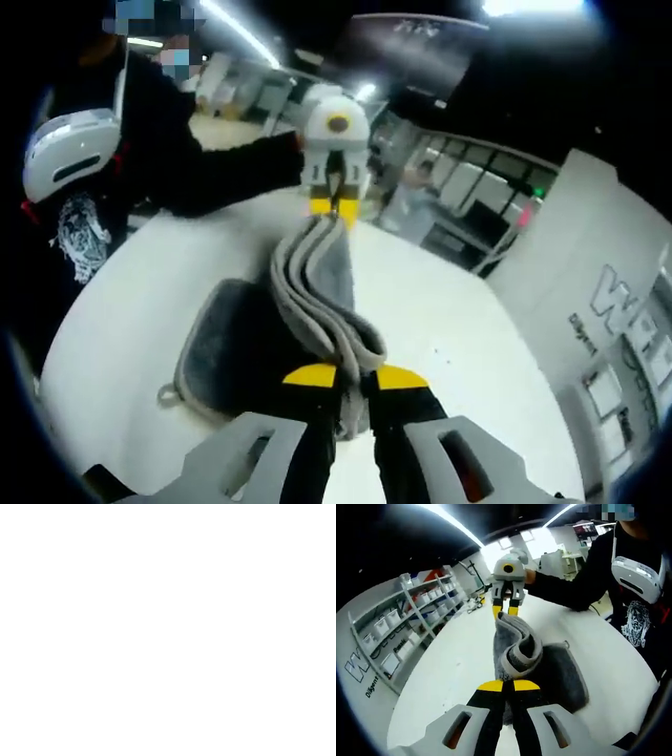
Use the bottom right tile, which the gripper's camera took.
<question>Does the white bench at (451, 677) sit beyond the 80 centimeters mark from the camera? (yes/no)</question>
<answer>no</answer>
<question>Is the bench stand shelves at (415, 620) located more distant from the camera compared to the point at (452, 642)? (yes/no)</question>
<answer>yes</answer>
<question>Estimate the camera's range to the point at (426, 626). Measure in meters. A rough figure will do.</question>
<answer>2.04</answer>
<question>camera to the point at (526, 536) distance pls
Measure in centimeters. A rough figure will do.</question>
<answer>404</answer>
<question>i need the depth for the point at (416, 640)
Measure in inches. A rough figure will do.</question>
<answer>74</answer>
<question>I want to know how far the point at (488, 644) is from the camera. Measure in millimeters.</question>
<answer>482</answer>
